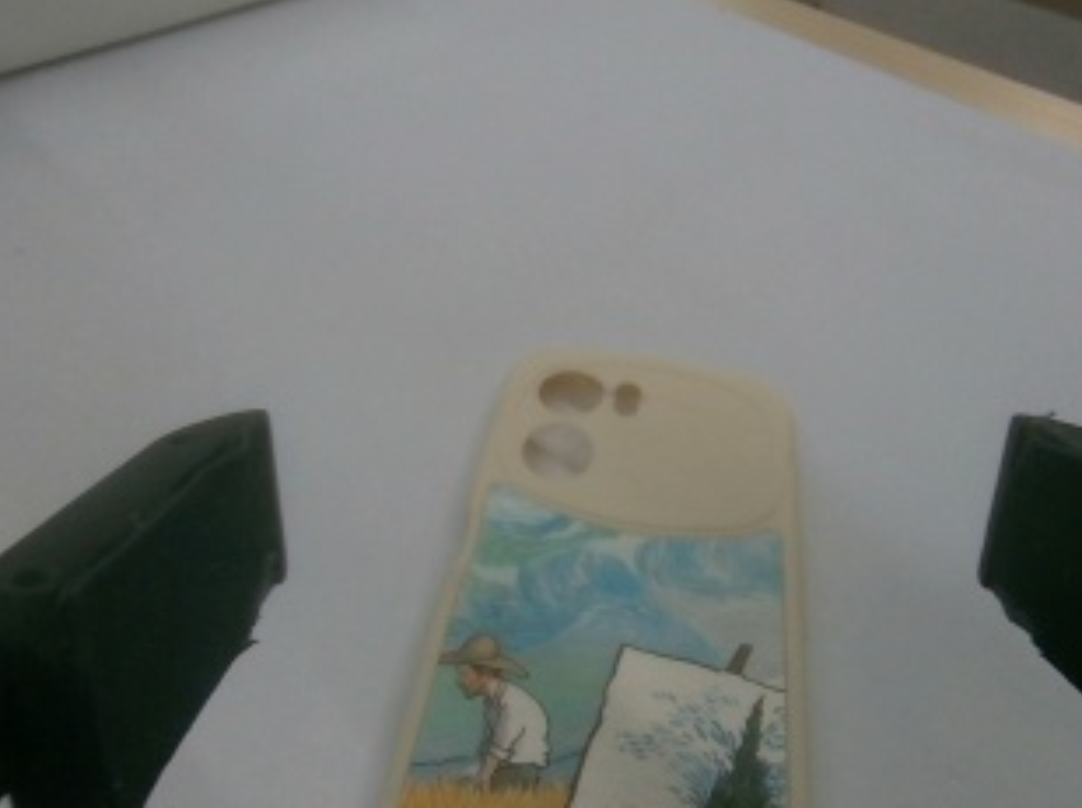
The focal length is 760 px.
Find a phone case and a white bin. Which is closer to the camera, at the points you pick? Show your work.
Phone case: at (642, 547), depth ~ 17.6 cm
White bin: at (29, 12), depth ~ 32.2 cm
Compare the depths: 17.6 < 32.2
Answer: phone case
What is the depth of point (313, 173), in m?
0.30
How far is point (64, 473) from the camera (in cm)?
20.0
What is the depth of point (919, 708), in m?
0.17
